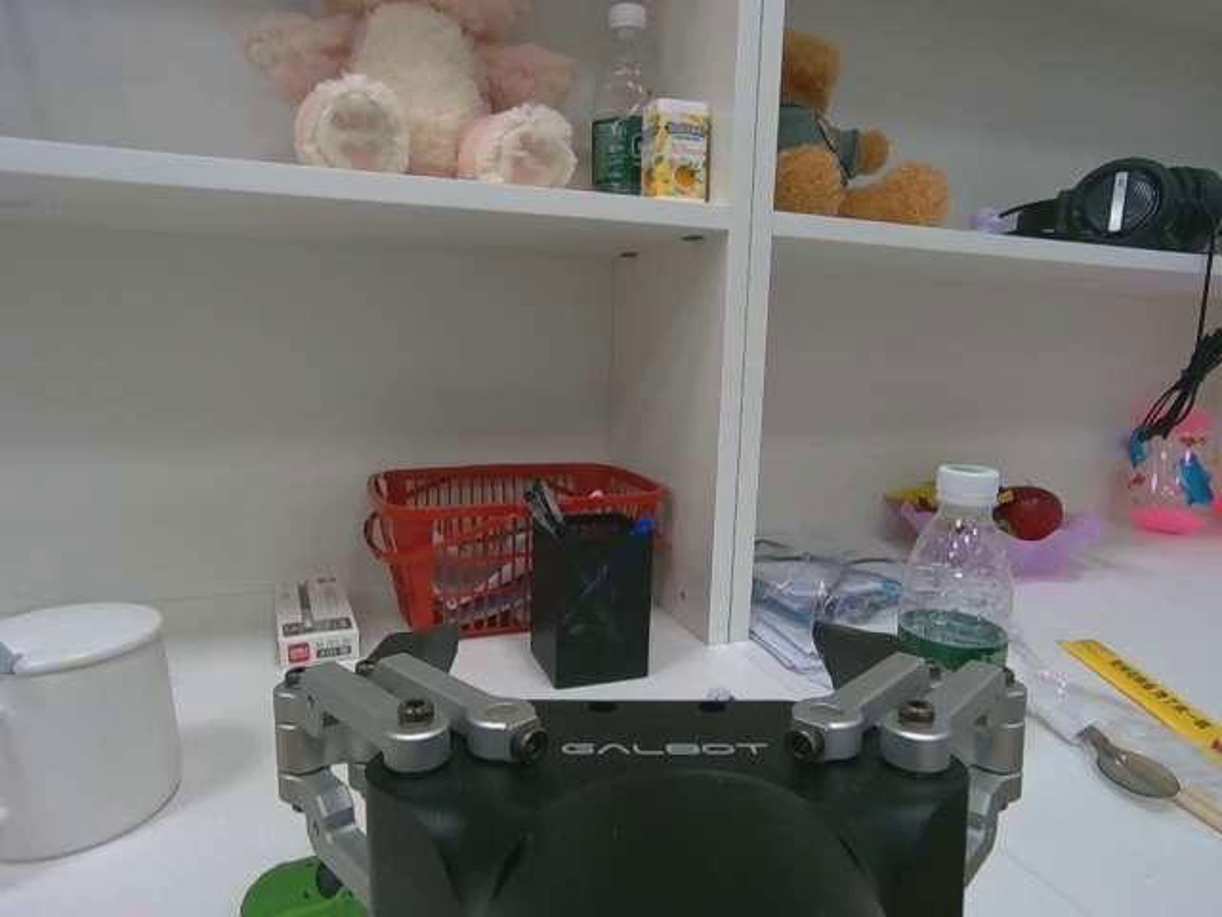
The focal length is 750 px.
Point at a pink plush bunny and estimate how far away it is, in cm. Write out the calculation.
Position in the image: (426, 52)
Endpoints: (281, 93), (566, 93)
Apparent size = 566 − 281 = 285 px
Actual size ≈ 21.9 cm
Distance from the camera = focal length × actual size / apparent size = 750 × 21.9 / 285 = 57.6 cm
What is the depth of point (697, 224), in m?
0.549
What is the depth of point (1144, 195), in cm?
75.0
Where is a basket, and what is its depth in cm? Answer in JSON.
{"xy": [451, 535], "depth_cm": 57.7}
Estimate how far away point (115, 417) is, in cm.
64.5
